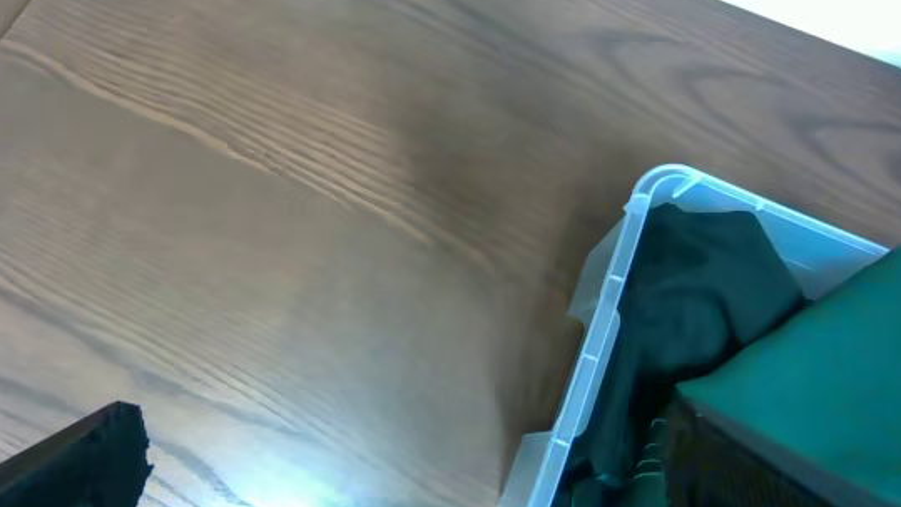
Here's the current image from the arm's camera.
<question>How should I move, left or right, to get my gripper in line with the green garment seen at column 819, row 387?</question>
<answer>Right</answer>
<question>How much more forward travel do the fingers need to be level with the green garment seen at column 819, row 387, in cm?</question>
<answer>16.4 cm</answer>
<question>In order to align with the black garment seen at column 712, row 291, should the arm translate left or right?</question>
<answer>Right</answer>
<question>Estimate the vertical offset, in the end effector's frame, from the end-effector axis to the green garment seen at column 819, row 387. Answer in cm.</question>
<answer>Down: 13.7 cm</answer>
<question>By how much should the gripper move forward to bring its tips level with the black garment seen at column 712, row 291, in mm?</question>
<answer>222 mm</answer>
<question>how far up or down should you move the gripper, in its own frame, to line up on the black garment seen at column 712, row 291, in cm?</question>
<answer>Down: 11.0 cm</answer>
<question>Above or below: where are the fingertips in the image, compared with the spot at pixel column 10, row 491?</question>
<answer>Above</answer>
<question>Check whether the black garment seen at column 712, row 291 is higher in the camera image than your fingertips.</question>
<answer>Yes</answer>
